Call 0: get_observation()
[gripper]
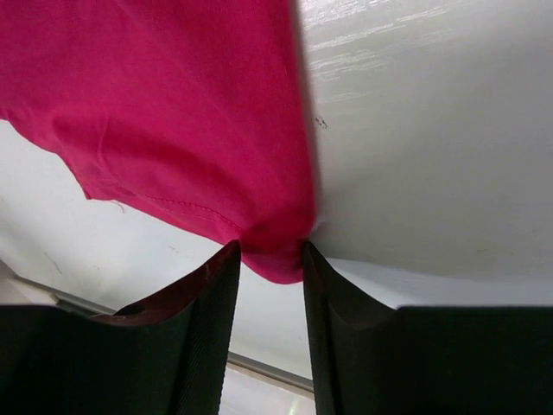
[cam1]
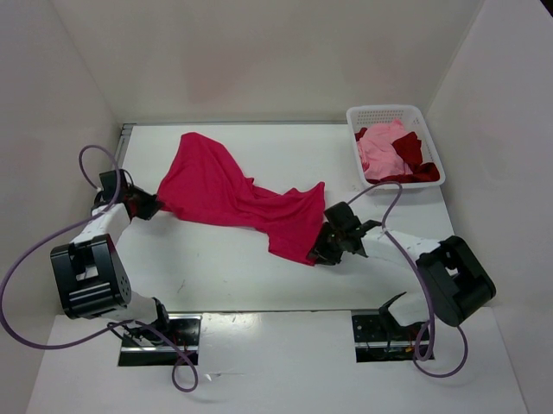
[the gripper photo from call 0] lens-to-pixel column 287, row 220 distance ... 0.137 m
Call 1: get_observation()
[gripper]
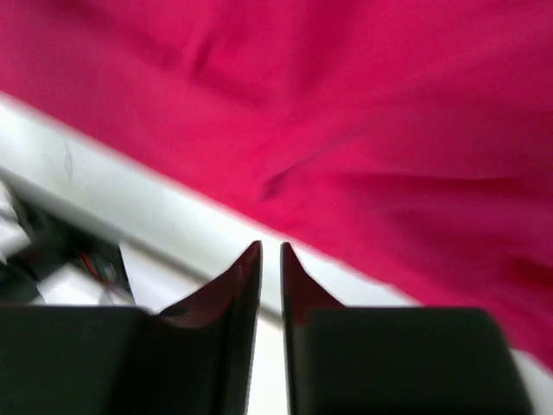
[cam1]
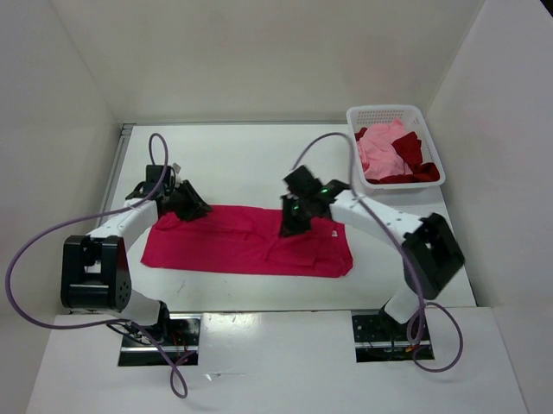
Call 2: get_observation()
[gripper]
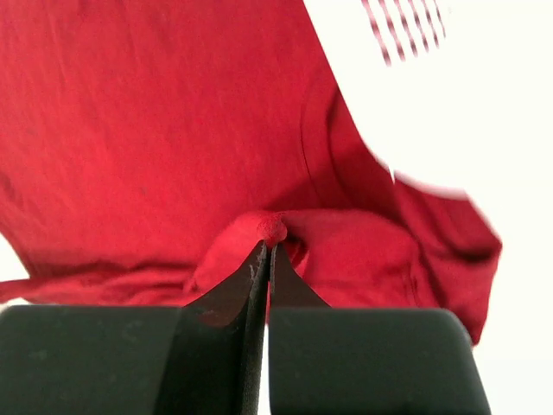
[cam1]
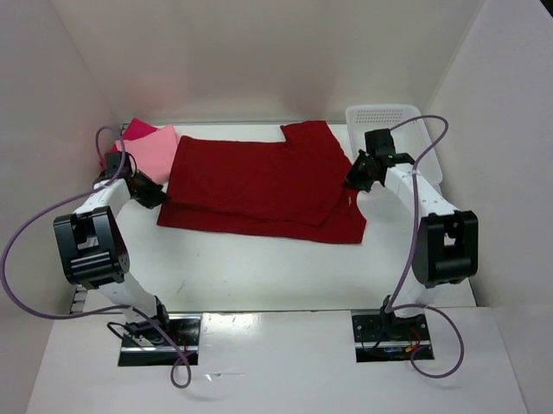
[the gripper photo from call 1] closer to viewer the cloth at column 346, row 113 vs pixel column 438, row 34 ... Pixel column 438, row 34
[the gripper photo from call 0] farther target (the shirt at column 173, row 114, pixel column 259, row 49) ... The shirt at column 173, row 114
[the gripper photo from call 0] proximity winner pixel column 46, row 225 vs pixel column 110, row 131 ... Pixel column 110, row 131
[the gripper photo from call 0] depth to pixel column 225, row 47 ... 0.101 m
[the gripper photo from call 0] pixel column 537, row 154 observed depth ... 0.082 m
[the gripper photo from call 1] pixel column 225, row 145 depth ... 0.242 m
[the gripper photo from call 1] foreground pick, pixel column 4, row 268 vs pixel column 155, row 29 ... Pixel column 155, row 29
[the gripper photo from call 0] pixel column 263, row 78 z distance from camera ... 0.103 m
